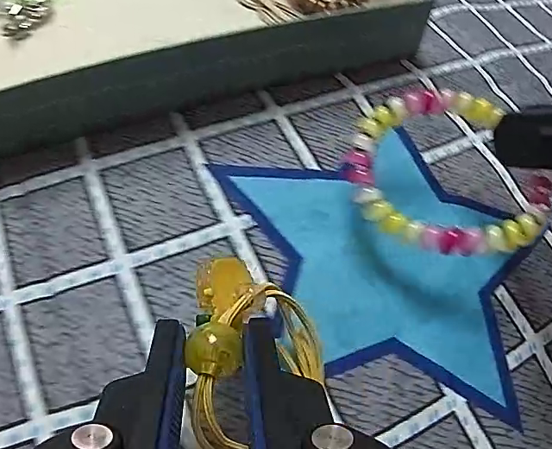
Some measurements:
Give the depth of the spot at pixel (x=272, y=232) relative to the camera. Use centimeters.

around 18.3 cm

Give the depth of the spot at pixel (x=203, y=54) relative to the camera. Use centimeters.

around 18.9 cm

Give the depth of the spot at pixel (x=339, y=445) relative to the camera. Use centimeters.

around 7.8 cm

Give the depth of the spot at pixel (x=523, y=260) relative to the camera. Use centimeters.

around 19.1 cm

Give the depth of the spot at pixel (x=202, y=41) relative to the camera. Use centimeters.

around 18.3 cm

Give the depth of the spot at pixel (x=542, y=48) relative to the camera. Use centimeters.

around 28.3 cm

